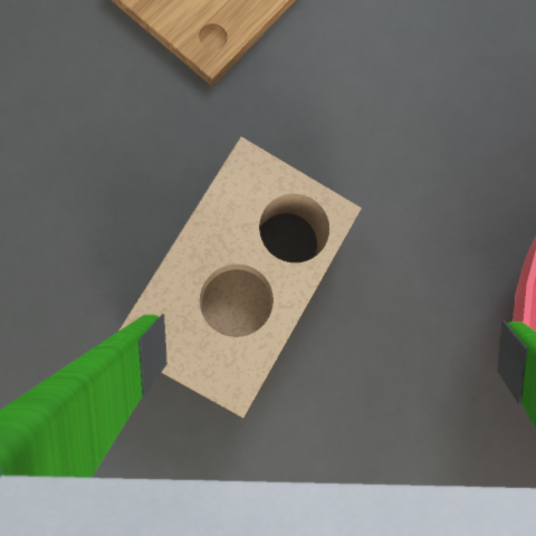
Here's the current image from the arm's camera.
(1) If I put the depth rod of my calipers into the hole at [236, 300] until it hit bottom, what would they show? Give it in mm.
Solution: 20 millimetres
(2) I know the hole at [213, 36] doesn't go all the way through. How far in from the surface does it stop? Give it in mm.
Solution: 4 millimetres
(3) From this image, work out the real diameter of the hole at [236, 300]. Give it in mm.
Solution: 33 millimetres
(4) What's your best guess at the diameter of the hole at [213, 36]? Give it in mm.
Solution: 15 millimetres
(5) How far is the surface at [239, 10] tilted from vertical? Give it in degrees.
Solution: 90°
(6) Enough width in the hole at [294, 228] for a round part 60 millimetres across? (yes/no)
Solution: No
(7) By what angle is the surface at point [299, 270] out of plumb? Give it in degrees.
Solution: 90°
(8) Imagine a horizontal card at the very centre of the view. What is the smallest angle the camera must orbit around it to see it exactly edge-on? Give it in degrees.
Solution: 82°
